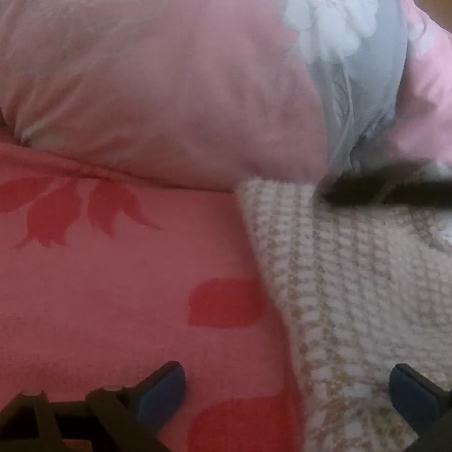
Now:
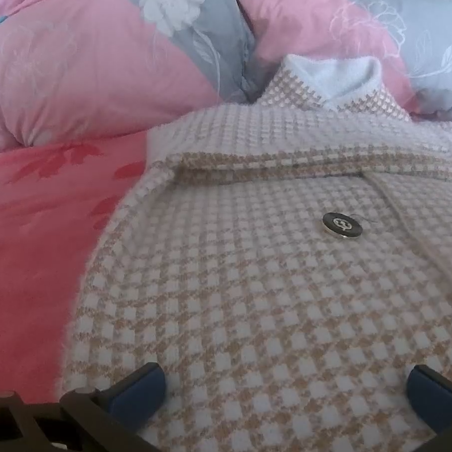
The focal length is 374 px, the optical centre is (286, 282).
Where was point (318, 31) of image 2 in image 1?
out of view
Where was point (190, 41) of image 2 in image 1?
[330, 82]
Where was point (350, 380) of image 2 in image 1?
moved
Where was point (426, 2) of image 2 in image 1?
out of view
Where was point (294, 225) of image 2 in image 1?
out of view
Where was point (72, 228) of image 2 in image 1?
out of view
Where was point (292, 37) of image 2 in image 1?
out of view
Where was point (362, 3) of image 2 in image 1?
out of view
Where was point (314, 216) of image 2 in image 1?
out of view
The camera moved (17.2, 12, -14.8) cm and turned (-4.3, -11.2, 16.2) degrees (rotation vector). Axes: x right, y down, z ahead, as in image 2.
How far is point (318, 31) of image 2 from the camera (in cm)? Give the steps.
Match in image 1: out of view, so can't triangulate
Estimated depth: about 43.2 cm
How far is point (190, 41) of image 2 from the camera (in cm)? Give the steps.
Match in image 1: (330, 82)
Lens distortion: too large to triangulate
Estimated depth: about 42.1 cm
